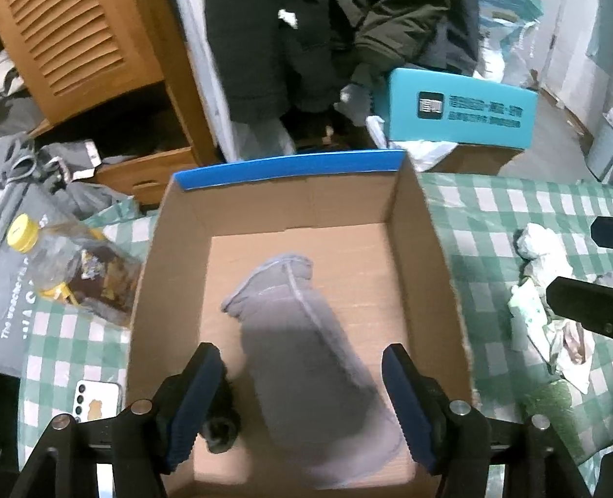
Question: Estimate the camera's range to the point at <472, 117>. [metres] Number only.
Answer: 0.461

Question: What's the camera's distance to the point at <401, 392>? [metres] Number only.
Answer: 0.085

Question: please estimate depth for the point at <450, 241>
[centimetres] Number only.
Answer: 31.8

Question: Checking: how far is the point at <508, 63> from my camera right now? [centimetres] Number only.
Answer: 42.2

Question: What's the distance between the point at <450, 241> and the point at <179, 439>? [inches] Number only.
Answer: 13.0

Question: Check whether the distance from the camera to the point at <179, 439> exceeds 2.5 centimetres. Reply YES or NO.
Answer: YES

